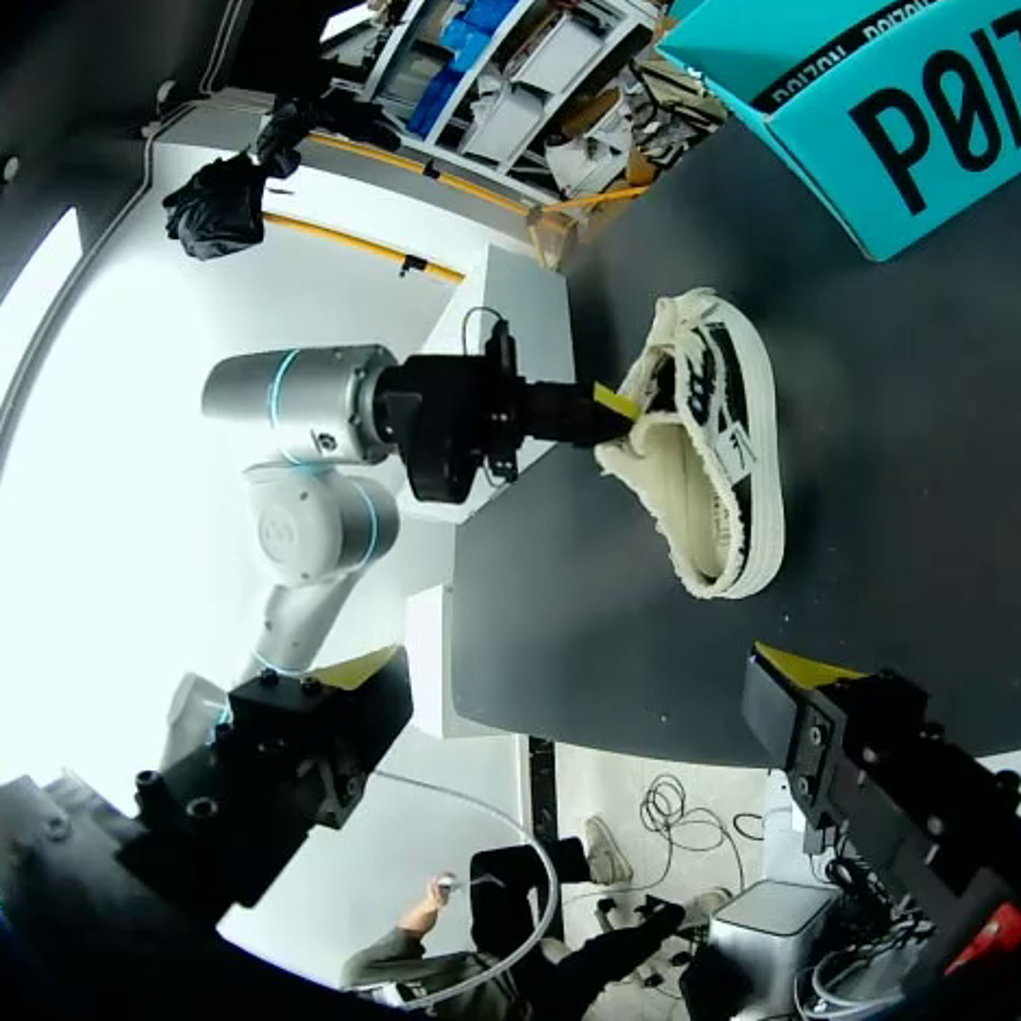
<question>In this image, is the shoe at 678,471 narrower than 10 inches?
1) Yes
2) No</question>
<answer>1</answer>
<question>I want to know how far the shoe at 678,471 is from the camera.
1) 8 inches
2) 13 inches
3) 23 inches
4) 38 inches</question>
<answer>2</answer>
